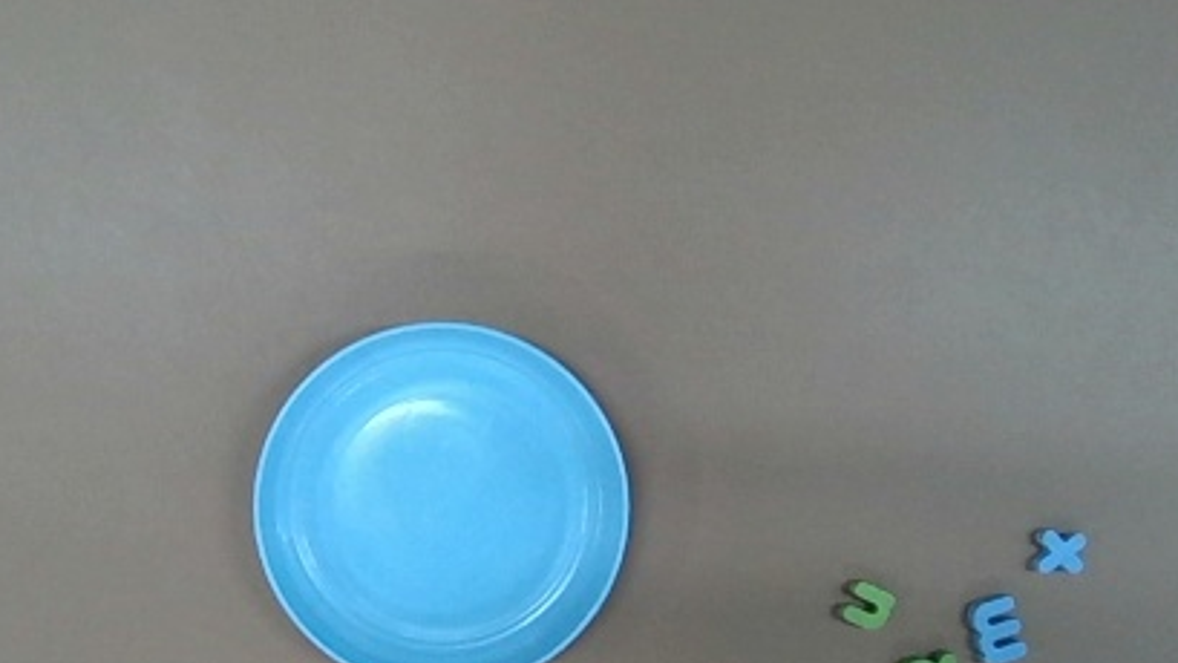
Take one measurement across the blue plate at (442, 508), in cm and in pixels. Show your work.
Real size ≈ 20.0 cm
Edges: (252, 508), (629, 508)
Size in pixels = 629 - 252 = 377 px
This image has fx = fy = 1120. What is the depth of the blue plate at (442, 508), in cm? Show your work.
Depth = focal length * real size / size in pixels = 1120 * 20.0 / 377 = 59.4 cm
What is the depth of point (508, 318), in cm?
60.5
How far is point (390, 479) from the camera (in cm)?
61.1
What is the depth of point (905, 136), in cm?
58.9
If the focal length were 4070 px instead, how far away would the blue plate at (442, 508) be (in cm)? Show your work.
Depth = focal length * real size / size in pixels = 4070 * 20.0 / 377 = 215.9 cm
